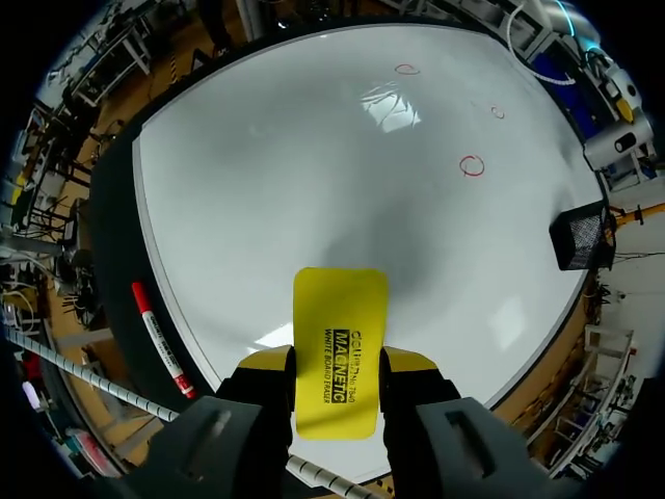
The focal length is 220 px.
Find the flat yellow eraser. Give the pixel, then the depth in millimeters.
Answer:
(340, 348), 98 millimeters

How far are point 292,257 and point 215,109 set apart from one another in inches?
8.38

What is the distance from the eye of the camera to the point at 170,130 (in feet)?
0.626

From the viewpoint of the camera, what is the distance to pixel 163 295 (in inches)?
6.83

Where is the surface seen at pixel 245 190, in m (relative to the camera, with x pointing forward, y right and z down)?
(0.186, -0.086, -0.060)

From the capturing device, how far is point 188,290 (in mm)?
175

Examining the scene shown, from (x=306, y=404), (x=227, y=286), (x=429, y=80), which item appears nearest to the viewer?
(x=306, y=404)

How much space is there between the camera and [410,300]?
0.600ft

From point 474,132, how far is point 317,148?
0.197 metres

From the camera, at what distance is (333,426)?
93 mm

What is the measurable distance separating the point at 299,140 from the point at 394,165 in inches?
3.75

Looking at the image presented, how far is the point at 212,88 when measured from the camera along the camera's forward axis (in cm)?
19.8

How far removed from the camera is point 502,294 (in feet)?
0.612

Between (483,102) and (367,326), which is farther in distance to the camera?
(483,102)

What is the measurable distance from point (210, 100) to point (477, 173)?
1.119ft

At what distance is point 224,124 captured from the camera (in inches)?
7.59

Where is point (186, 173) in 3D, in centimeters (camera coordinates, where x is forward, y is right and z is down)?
(18.6, -16.6, -8.9)

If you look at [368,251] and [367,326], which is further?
[368,251]
